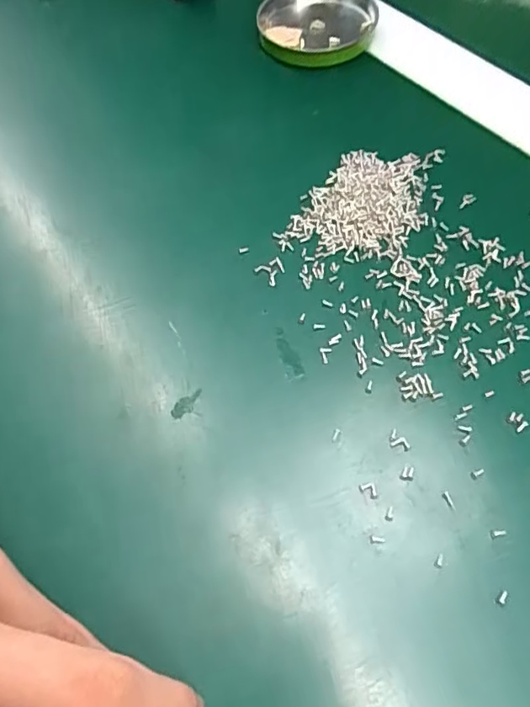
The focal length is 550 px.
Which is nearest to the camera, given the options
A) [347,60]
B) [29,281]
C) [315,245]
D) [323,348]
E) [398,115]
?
[323,348]

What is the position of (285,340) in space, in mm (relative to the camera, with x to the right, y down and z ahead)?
(8, -5, 217)

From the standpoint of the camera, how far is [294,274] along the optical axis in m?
0.232

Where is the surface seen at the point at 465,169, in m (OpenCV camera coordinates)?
(0.093, -0.086, 0.258)

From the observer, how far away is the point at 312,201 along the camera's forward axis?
24.9cm

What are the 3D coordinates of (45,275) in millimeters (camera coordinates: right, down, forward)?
(-238, -85, 584)

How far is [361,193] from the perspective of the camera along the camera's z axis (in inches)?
9.80

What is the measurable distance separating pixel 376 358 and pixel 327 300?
3.1cm

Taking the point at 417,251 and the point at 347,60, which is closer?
the point at 417,251

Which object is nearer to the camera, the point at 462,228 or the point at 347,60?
the point at 462,228

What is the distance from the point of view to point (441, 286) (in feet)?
0.735

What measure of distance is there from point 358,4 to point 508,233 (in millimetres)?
180

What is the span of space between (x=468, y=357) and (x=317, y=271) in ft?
0.225

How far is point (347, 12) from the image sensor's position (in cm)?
32.3

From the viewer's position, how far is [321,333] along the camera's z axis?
0.709 feet

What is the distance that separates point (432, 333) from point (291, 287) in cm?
5.9

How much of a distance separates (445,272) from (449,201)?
3.9 cm

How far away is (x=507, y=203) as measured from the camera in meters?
0.246

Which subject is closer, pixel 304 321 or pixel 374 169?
pixel 304 321

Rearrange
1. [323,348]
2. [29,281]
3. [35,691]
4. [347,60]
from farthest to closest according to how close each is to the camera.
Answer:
1. [29,281]
2. [347,60]
3. [323,348]
4. [35,691]

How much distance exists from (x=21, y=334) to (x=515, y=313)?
0.570 meters

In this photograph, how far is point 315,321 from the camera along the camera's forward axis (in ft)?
0.716

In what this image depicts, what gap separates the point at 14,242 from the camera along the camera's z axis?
0.534 m
